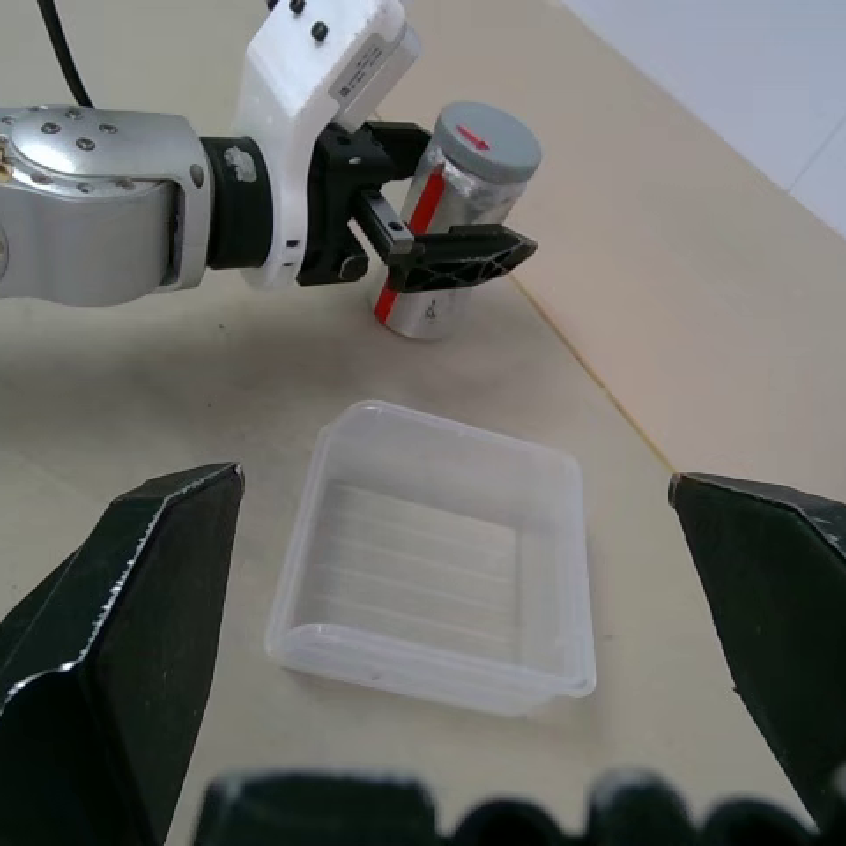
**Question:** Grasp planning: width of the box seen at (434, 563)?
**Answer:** 0.120 metres

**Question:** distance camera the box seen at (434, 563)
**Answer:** The depth is 0.293 metres.

